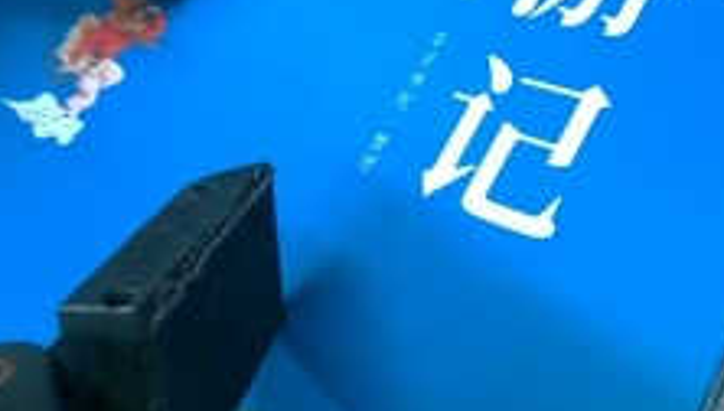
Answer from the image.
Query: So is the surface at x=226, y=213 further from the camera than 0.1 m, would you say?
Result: No
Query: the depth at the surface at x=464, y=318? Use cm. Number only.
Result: 8.0
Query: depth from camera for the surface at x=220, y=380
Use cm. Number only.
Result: 7.6
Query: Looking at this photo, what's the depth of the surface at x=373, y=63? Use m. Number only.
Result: 0.105
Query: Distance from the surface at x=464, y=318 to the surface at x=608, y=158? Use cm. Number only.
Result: 2.4
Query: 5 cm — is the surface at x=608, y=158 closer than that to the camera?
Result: No
